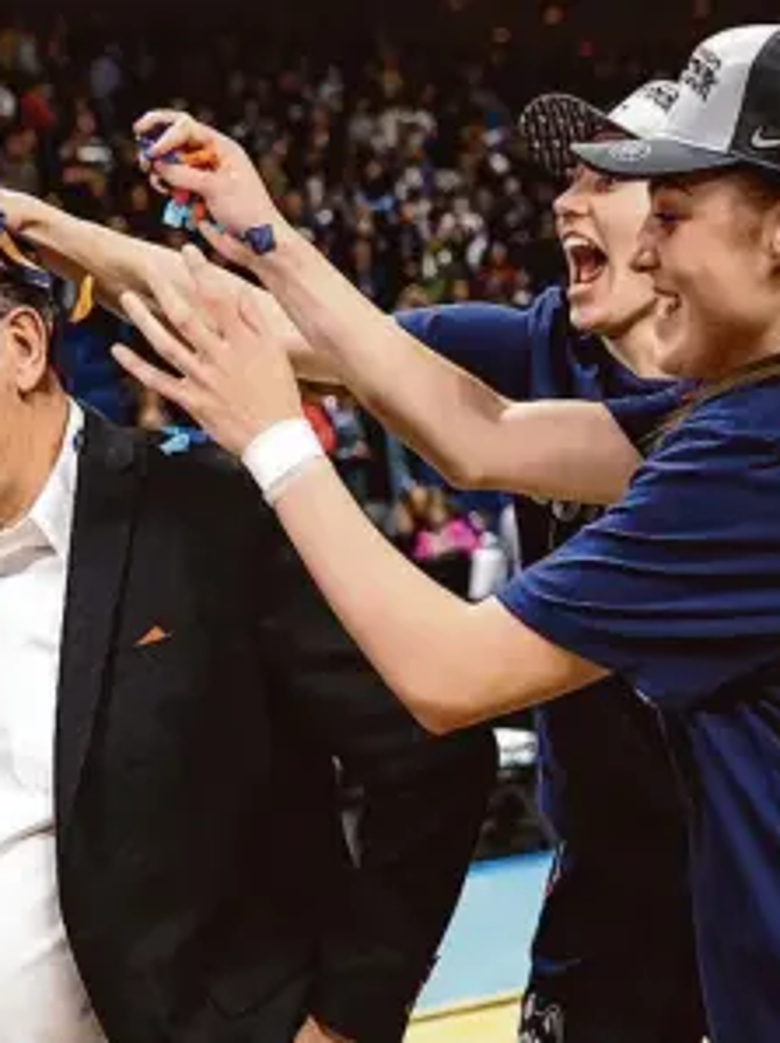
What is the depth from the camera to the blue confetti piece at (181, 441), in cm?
227.1
